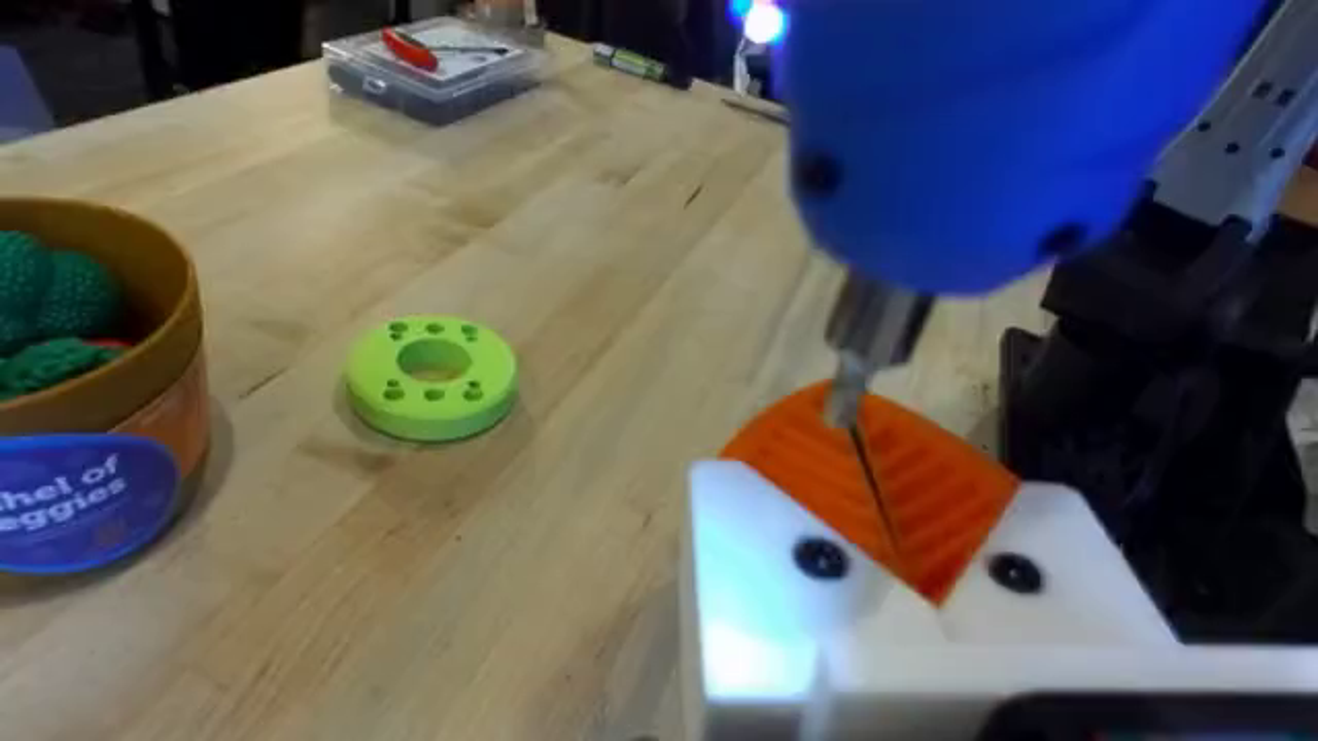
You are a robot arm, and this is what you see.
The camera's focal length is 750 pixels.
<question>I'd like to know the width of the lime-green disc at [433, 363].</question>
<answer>~8.4 cm.</answer>
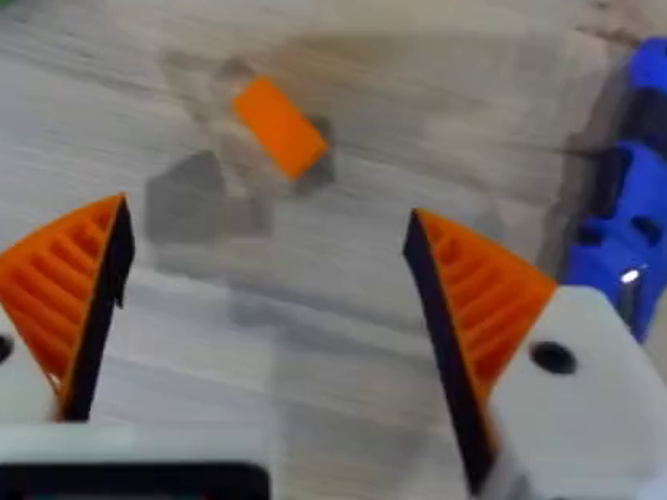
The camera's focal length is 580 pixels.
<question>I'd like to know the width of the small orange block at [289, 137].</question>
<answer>~2.1 cm.</answer>
